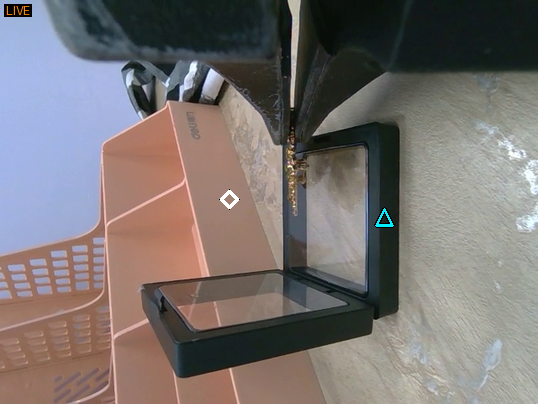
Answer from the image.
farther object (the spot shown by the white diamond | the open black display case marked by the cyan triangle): spot shown by the white diamond
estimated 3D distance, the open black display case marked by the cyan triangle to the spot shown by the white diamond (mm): 128
